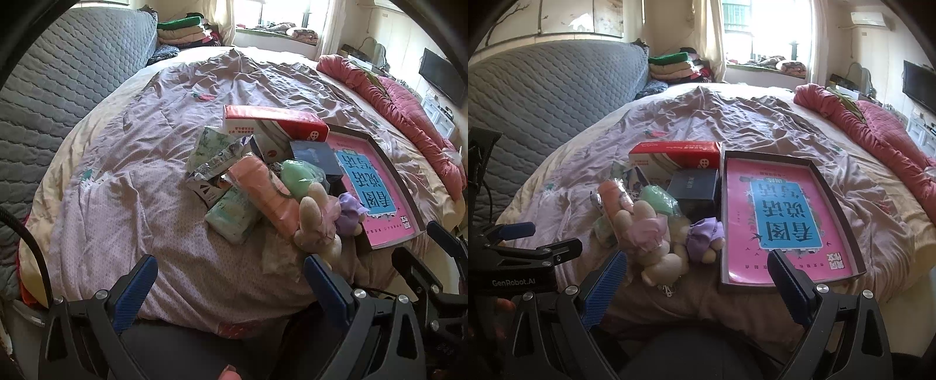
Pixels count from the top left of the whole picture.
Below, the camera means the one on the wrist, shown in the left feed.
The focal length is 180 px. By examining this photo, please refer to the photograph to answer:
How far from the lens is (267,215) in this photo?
18.1 centimetres

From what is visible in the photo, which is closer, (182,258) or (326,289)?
(326,289)

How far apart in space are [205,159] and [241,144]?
5.9 centimetres

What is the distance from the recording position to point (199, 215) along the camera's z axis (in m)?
0.228

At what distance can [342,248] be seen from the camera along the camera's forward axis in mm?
209

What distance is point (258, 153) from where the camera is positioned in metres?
0.248

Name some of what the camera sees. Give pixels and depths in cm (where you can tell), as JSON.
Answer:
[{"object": "purple plush", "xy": [348, 211], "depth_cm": 19.9}, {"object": "beige plush rabbit", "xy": [314, 225], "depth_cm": 15.2}, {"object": "dark blue box", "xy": [316, 154], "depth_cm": 24.3}, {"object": "grey quilted headboard", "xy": [59, 76]}, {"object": "pink roll", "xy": [263, 190], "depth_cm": 17.8}, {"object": "green pouch", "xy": [298, 177], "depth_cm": 19.5}]

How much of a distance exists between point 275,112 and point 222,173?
0.483 feet

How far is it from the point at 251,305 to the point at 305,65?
1.070 m

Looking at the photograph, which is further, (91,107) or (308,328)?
(91,107)

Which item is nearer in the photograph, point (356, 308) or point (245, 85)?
point (356, 308)

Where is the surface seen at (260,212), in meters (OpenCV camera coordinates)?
(0.033, 0.010, 0.212)

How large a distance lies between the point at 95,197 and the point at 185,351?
256 mm

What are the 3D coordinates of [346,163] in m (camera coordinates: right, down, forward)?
(0.243, -0.087, 0.318)

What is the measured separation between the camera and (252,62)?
0.622 meters

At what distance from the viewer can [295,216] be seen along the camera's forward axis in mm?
180

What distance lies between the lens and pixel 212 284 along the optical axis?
0.605ft

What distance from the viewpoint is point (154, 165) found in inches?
11.25
